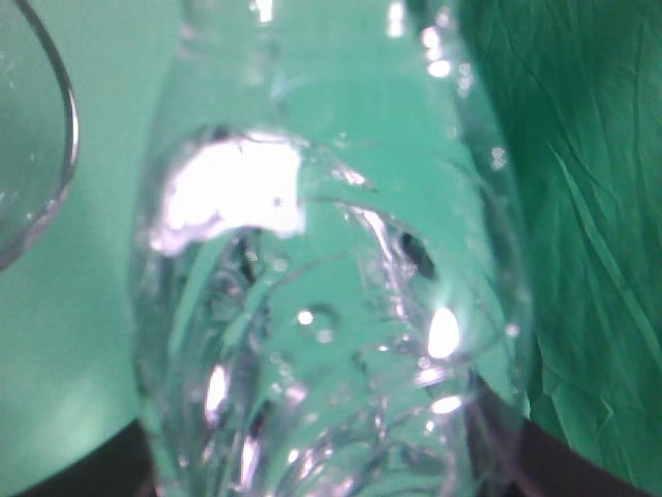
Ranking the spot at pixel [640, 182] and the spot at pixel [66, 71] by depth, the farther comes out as the spot at pixel [640, 182].
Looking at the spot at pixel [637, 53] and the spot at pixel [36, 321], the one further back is the spot at pixel [637, 53].
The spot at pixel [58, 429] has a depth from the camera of 15.4 cm.
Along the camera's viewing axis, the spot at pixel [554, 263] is 40.6 cm out.
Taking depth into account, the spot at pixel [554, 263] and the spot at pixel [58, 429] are 36.3 cm apart.
